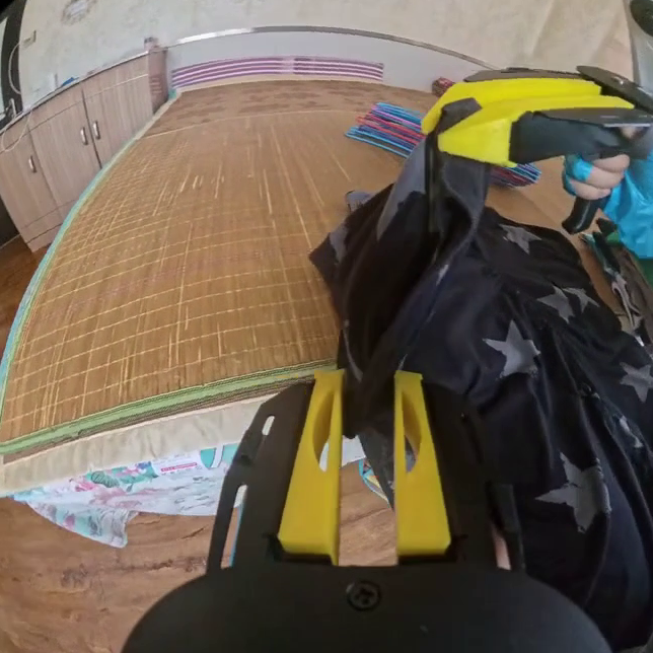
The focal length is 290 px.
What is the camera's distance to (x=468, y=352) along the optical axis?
1.178 feet

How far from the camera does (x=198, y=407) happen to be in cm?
33.1

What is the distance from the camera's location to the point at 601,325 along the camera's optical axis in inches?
15.77

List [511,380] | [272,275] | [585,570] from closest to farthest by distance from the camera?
[585,570]
[511,380]
[272,275]

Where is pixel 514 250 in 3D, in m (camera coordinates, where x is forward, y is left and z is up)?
(0.523, -0.395, 0.178)

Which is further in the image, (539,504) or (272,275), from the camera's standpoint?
(272,275)

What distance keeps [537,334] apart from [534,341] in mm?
19

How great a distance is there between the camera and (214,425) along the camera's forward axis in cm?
32.4

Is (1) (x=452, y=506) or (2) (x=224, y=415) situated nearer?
(1) (x=452, y=506)

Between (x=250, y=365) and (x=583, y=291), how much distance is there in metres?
0.651

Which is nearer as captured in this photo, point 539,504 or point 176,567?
point 539,504

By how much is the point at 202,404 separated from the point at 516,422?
0.409m

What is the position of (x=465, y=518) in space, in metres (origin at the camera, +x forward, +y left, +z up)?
(0.054, -0.033, -0.047)

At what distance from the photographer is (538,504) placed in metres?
0.222

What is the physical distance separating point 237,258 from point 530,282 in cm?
54.0

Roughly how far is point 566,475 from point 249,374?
0.425 m

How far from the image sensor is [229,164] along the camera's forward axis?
753 mm

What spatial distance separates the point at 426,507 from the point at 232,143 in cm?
112.1

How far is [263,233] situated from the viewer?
53.8 centimetres

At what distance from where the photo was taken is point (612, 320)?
406 millimetres

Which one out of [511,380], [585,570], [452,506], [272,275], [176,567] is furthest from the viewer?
[176,567]

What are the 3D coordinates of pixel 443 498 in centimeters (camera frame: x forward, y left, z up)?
(6.0, -2.9, -4.4)

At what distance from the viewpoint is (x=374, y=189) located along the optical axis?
677 millimetres
